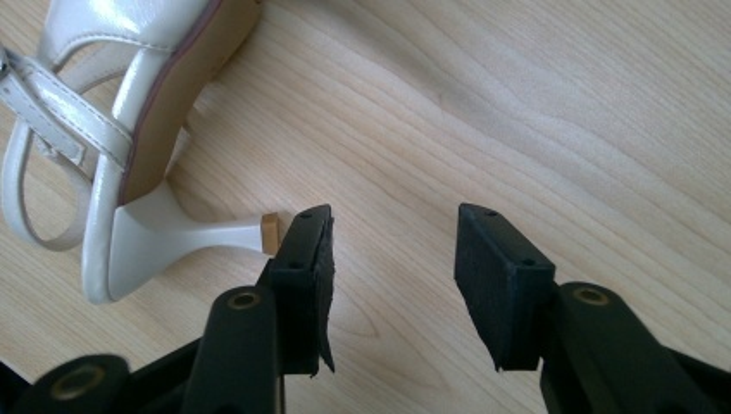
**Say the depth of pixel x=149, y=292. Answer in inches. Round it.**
~7 in

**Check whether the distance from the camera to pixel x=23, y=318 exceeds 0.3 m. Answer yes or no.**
no

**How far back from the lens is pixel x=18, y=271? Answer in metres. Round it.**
~0.18 m

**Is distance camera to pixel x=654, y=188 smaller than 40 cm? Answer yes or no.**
yes

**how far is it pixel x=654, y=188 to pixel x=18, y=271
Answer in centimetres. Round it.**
~29 cm

